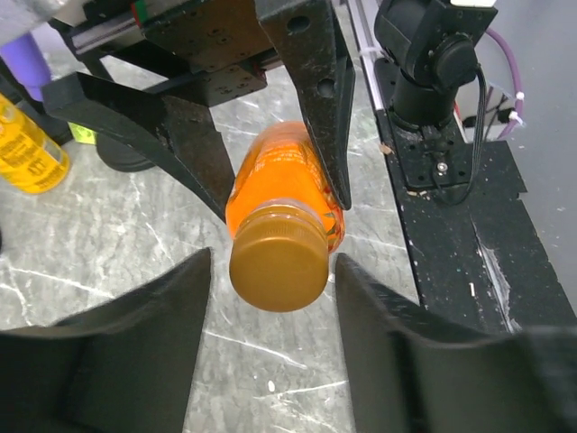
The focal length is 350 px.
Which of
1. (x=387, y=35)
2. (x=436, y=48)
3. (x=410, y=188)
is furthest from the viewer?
(x=410, y=188)

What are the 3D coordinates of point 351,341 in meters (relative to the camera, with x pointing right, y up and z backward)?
(0.020, -0.038, -0.109)

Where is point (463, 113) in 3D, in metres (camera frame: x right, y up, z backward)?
(0.199, 0.119, -0.395)

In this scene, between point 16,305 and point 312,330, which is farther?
point 16,305

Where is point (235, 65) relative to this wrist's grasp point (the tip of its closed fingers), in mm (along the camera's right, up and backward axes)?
(-17, 87, -9)

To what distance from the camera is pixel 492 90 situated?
16.04 inches

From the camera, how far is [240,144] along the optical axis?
1.374ft

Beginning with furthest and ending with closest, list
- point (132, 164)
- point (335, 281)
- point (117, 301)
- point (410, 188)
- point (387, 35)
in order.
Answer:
point (132, 164) > point (410, 188) > point (387, 35) > point (335, 281) > point (117, 301)

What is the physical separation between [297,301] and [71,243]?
0.338 metres

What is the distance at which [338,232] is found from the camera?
173 mm

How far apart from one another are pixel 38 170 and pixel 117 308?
39.9cm

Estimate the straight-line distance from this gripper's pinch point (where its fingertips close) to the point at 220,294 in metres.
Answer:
0.200

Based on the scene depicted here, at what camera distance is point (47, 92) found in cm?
12.6

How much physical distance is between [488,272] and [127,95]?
0.310 meters

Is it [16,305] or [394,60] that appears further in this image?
[16,305]

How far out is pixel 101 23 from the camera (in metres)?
0.121

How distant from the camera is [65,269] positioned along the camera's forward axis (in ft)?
1.205

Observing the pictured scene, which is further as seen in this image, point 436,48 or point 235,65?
point 436,48

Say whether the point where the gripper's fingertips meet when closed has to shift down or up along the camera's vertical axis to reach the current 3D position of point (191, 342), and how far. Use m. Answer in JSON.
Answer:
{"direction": "down", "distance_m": 0.024}

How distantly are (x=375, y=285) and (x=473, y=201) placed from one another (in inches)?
11.19

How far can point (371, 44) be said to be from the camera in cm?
47.2

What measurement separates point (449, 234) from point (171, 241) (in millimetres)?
276

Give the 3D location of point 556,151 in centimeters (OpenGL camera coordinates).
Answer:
(27.6, 6.9, -35.7)

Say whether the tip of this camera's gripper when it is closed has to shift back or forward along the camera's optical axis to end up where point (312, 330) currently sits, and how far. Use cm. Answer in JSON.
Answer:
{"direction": "forward", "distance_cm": 15.8}

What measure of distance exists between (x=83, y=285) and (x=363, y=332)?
35.0 centimetres

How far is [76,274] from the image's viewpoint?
363 mm

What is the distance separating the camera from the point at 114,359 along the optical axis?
66mm
